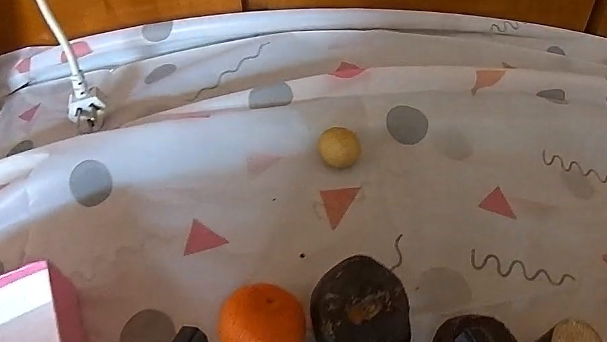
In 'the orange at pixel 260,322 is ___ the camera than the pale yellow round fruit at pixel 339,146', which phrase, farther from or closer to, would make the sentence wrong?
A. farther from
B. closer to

A

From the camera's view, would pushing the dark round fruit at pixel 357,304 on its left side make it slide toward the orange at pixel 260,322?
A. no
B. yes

A

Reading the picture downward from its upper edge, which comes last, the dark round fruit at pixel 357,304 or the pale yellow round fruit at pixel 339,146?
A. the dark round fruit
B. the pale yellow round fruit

A

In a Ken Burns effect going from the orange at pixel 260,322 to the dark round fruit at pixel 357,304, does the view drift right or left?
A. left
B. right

B

